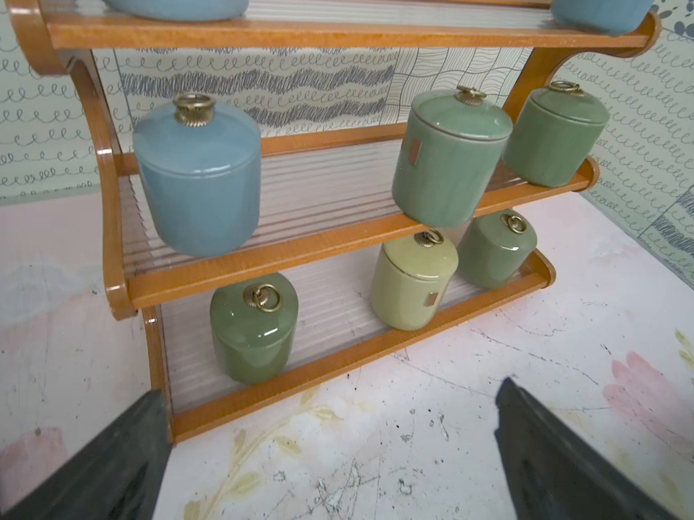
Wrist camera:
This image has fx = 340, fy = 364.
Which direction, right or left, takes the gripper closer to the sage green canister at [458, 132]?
Right
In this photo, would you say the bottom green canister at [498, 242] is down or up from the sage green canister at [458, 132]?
Down
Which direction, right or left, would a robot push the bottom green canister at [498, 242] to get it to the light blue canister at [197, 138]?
Left
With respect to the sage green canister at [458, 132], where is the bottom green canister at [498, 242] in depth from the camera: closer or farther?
Farther
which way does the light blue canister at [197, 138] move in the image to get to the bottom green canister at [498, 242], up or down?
Down
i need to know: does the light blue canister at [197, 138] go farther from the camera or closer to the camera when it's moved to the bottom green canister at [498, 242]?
Farther
